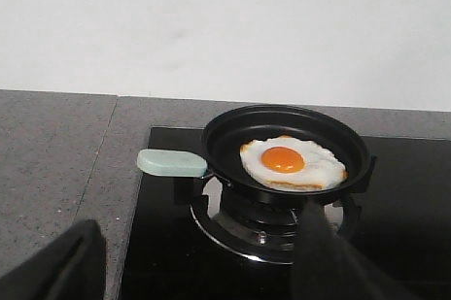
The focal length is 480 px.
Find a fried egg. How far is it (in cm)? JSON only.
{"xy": [285, 163], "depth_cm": 46.4}
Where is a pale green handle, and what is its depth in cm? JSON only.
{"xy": [162, 163], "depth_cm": 38.9}
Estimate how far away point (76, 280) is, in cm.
9.7
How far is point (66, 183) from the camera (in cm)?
55.2
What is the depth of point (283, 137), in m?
0.52
